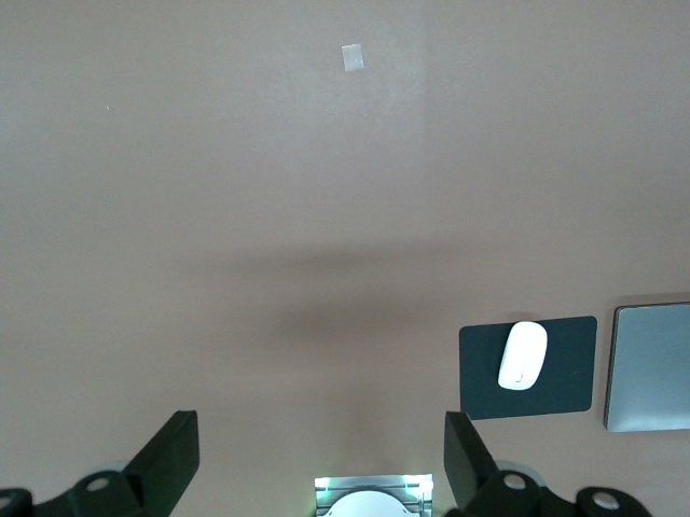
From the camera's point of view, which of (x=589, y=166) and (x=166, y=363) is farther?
(x=166, y=363)

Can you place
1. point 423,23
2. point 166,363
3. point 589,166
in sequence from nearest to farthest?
point 423,23 < point 589,166 < point 166,363

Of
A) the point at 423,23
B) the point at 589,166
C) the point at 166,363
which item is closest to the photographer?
the point at 423,23

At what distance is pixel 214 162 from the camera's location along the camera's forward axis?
56.1 centimetres

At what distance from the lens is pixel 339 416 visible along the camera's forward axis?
0.66 metres

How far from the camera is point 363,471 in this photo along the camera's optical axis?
0.69m

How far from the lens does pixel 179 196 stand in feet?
1.88

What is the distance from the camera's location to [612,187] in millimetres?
569

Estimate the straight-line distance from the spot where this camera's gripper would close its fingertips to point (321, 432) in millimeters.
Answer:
546

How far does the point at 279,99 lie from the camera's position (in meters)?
0.54

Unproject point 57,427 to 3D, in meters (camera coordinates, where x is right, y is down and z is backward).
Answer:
(-0.469, 0.264, -0.667)

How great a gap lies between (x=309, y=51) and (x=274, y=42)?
0.05 meters

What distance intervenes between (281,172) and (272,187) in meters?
0.03

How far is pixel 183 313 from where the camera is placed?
0.62 meters

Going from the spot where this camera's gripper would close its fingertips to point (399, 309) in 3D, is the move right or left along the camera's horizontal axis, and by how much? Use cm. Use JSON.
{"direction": "right", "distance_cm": 8.5}

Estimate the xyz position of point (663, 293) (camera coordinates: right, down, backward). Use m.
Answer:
(0.462, 0.044, -0.607)

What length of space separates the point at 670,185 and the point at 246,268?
599mm

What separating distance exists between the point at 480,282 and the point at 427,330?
0.10 m

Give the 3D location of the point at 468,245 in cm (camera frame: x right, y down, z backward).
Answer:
(16.9, -2.6, -59.0)

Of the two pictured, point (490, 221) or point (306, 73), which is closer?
point (306, 73)

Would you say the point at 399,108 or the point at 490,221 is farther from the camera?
the point at 490,221

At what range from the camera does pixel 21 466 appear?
0.69 meters

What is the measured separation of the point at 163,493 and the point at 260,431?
58.8cm

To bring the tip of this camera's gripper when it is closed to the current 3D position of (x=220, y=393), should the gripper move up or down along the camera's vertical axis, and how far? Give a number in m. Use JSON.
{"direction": "down", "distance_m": 0.142}

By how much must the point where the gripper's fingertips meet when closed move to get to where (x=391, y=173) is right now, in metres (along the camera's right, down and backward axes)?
(0.069, -0.183, -0.401)

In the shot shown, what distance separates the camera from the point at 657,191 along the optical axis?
569 mm

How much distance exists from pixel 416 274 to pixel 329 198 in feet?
0.54
